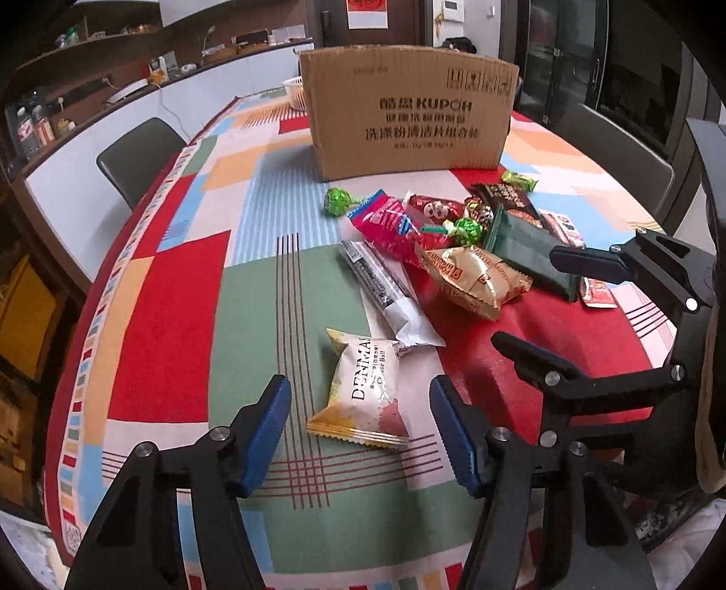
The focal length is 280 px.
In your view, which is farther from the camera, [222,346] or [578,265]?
[222,346]

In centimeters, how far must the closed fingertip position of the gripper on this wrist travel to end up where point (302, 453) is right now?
5.1

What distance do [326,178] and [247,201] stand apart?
0.299 ft

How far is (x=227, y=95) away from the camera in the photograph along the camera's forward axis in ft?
4.402

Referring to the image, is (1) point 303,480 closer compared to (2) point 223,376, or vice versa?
(1) point 303,480

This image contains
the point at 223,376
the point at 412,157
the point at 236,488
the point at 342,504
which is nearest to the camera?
the point at 236,488

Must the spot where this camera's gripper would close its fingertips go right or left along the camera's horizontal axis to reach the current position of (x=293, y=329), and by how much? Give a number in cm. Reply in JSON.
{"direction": "left", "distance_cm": 4.3}

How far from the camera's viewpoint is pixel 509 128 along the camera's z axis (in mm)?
243

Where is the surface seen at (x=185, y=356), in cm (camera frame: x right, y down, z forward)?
(-12.3, 3.4, 16.7)

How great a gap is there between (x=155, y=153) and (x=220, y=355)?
87.4 cm

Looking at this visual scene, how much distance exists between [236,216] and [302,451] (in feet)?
0.776

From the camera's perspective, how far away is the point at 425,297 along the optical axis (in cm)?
18.6

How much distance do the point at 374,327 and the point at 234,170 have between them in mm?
322

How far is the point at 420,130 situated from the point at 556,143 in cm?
41.2

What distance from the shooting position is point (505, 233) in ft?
0.615

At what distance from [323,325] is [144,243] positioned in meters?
0.260

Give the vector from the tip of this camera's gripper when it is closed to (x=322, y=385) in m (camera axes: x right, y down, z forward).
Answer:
(-0.021, 0.009, 0.024)

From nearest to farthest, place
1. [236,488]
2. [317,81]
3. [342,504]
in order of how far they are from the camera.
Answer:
[236,488], [342,504], [317,81]

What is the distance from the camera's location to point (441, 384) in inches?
4.15

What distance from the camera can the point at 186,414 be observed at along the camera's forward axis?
0.143 meters

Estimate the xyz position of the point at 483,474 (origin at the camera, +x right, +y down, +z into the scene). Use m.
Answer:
(0.035, 0.047, 0.063)

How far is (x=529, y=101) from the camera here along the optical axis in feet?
4.015

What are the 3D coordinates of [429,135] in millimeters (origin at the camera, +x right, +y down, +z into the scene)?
(74, -184, 250)

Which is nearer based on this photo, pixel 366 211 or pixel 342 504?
pixel 342 504

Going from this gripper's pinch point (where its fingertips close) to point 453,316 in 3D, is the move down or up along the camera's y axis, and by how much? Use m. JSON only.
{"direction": "up", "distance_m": 0.030}

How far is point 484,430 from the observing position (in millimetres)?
78

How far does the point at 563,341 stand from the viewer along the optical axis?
0.513 ft
